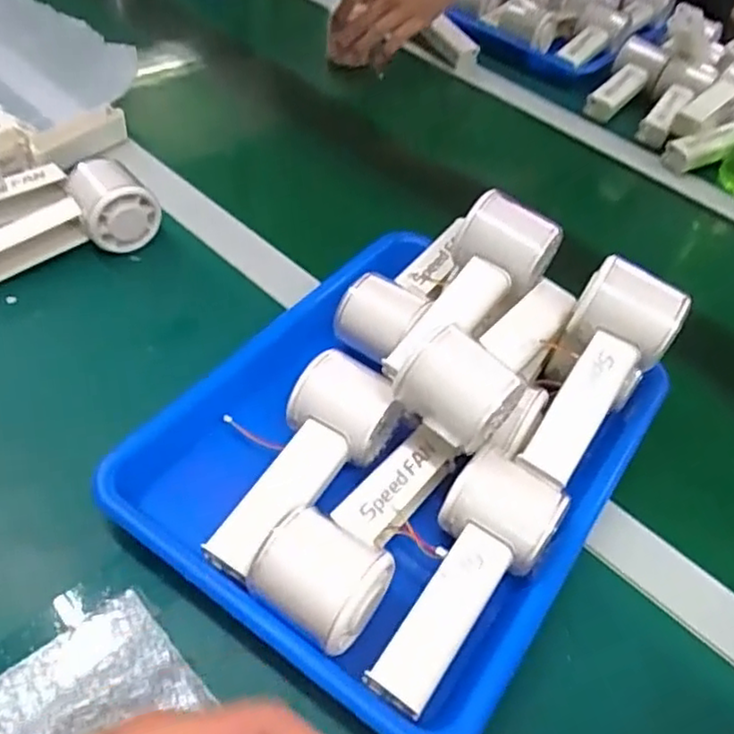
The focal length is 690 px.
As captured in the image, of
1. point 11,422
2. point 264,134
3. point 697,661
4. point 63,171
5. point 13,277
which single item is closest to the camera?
point 697,661

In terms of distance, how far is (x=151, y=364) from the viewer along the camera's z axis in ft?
1.598

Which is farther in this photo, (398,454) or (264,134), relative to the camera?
(264,134)

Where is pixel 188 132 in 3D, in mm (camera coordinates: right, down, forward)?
(-183, -239, 710)

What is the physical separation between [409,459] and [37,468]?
235 mm

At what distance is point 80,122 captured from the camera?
0.636 meters

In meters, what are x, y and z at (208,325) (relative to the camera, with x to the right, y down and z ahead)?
(-0.118, -0.031, 0.520)

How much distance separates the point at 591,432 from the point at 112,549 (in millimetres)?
290

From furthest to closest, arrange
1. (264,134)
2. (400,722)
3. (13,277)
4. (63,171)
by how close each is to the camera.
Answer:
(264,134)
(63,171)
(13,277)
(400,722)

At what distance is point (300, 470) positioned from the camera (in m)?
0.408

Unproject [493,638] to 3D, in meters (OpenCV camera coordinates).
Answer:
(0.069, 0.148, 0.377)

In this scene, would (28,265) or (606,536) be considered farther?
(28,265)

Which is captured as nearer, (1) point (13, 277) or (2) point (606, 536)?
(2) point (606, 536)

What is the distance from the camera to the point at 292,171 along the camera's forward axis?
2.628ft

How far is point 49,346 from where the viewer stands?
0.501 m

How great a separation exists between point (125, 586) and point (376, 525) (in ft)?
0.476

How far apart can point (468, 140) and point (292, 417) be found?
550 mm

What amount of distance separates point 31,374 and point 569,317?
14.61 inches

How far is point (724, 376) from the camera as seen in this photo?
70.0 cm

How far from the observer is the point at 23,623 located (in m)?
0.370

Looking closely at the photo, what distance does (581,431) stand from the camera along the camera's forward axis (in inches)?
16.45

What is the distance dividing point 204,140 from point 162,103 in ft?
0.221

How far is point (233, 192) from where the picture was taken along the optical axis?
2.578 ft
